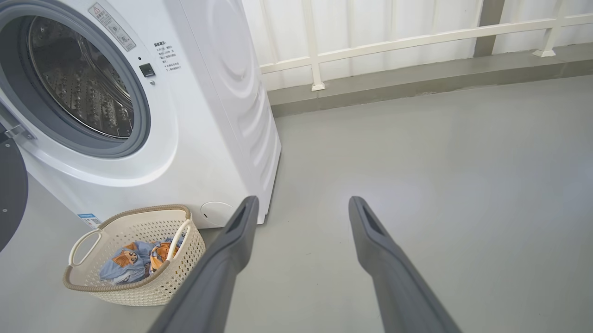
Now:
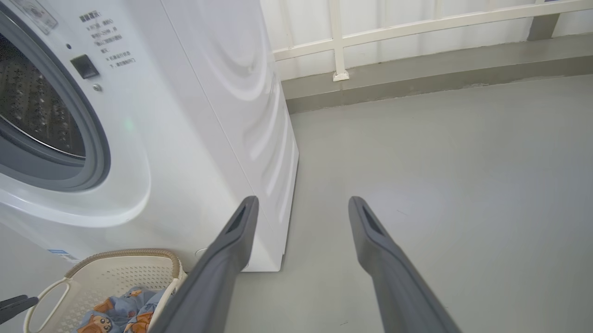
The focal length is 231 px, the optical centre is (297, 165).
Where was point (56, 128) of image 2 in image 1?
[97, 117]
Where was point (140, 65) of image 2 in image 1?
[183, 70]
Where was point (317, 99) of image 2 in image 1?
[298, 105]
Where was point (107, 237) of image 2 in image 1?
[134, 197]
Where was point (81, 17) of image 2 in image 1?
[155, 44]
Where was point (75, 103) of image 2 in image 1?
[135, 92]
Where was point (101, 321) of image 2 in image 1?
[129, 254]
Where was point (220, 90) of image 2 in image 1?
[224, 88]
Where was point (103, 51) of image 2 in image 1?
[163, 61]
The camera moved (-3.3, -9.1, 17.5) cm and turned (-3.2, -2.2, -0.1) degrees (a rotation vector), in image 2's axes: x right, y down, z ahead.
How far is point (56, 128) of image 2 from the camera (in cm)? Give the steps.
In image 1: (97, 117)
Lens distortion: too large to triangulate
Depth by eye ≈ 43.1 cm
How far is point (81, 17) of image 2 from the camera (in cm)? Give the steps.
In image 1: (155, 44)
Lens distortion: too large to triangulate
Depth by eye ≈ 18.1 cm
